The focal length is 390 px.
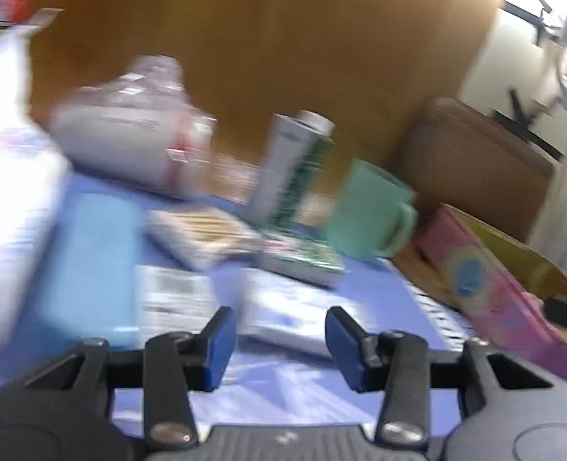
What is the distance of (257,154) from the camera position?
0.474 metres

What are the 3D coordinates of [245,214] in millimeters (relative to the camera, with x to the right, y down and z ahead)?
(-37, -15, 372)

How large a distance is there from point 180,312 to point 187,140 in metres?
0.185

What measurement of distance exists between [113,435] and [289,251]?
26.8 centimetres

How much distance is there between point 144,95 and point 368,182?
249mm

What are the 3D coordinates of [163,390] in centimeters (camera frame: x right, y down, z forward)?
(-2.4, 3.3, 7.2)

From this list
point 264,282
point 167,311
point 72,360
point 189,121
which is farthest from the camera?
point 189,121

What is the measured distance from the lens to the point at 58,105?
31.3 cm

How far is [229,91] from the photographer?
430 mm

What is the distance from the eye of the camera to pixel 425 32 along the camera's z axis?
434 mm

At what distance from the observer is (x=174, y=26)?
377 mm

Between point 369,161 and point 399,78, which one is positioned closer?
point 399,78

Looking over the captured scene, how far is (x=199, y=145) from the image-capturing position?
35.1 centimetres

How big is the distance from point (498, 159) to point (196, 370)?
57.4cm

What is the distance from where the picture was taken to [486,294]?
1.240 ft

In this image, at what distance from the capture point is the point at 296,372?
0.745 feet

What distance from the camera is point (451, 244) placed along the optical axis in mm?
466

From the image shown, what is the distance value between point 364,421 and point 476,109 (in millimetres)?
480

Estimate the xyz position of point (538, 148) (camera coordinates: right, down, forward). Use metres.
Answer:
(0.445, -0.141, 0.568)

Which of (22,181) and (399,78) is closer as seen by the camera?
(22,181)

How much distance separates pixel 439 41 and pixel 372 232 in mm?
273

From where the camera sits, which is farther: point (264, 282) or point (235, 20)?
point (235, 20)

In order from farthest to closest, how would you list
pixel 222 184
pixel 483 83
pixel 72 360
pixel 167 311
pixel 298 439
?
pixel 483 83 > pixel 222 184 > pixel 167 311 > pixel 72 360 > pixel 298 439
